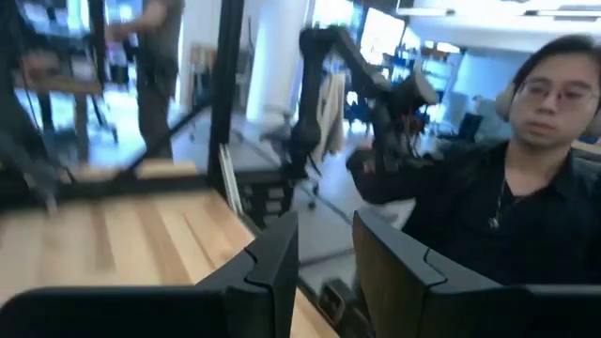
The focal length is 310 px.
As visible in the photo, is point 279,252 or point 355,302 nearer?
point 279,252

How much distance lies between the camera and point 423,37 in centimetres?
416.8

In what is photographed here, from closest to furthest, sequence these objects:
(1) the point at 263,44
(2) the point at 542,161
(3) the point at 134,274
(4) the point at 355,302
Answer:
(4) the point at 355,302
(3) the point at 134,274
(2) the point at 542,161
(1) the point at 263,44

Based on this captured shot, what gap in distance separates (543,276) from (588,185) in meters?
0.200

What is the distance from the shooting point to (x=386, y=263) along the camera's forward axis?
0.251 feet

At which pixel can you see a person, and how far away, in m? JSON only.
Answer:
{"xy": [526, 188], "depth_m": 0.626}

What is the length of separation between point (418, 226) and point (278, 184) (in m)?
0.378

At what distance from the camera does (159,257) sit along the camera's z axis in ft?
1.576

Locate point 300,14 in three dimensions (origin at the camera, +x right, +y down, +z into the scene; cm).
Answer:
(-3.1, -198.6, 381.9)

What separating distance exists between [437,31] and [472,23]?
0.429 metres

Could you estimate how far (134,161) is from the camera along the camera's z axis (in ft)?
2.012

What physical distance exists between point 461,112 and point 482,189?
3967mm

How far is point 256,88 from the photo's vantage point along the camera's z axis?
4.135m

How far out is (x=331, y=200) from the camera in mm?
2748

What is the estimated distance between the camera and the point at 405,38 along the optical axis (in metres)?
4.210

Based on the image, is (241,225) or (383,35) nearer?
(241,225)

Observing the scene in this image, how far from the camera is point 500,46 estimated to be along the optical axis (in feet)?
12.789

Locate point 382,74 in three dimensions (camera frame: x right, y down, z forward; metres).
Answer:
(0.178, -0.216, 0.673)
